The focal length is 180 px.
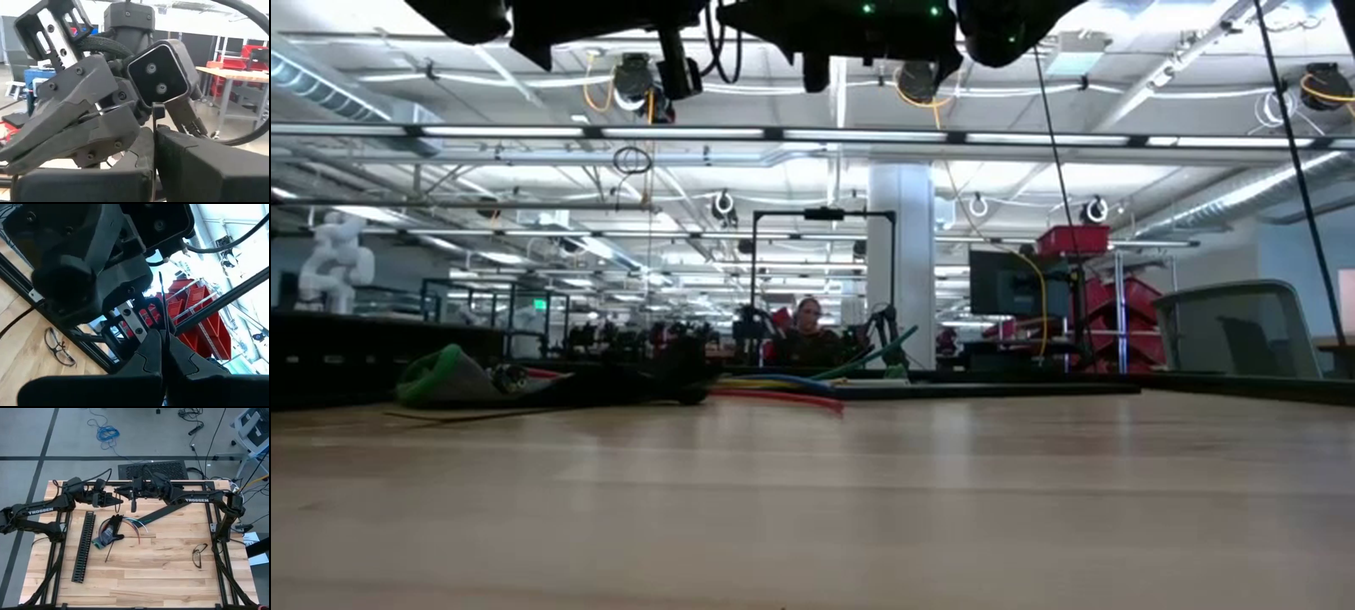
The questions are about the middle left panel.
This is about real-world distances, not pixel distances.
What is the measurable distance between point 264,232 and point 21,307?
3578 mm

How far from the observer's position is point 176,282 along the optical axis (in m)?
2.889

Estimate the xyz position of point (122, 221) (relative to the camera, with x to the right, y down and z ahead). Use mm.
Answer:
(-7, -48, 104)

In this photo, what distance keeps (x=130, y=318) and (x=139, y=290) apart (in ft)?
0.106

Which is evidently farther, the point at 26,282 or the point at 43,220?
the point at 26,282

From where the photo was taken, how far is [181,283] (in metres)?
2.751

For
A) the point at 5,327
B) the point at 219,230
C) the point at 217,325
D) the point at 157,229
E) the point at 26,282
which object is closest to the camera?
the point at 157,229

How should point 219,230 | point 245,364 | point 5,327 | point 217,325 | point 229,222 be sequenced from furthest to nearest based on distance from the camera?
point 245,364, point 219,230, point 229,222, point 217,325, point 5,327

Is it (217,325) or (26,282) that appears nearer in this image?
(26,282)

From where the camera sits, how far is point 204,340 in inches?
93.79

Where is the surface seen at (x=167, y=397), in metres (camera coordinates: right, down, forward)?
(0.015, 0.042, 0.080)

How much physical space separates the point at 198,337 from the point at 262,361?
125.07 inches

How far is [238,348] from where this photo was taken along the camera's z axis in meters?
4.376

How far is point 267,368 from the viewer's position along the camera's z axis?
426.2cm

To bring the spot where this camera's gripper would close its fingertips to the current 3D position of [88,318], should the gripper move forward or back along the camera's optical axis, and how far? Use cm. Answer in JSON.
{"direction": "back", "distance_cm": 5.5}

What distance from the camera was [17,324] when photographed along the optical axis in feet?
1.667

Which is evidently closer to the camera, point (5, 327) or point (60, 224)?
point (60, 224)

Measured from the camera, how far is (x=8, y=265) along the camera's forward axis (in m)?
0.592

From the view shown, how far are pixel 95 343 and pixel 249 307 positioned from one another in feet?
14.941

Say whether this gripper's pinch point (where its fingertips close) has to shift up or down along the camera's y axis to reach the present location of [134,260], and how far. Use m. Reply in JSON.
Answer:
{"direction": "up", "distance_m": 0.047}

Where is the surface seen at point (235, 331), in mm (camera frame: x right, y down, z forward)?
(2507, 660, 4361)

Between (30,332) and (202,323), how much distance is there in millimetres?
2105

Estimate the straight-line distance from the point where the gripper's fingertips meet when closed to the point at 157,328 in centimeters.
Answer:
5.6

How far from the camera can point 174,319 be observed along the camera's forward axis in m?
2.120

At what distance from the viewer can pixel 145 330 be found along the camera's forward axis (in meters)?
0.153

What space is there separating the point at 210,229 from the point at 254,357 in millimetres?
3307

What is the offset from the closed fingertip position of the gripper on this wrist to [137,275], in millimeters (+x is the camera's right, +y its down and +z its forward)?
(-13, -39, 5)
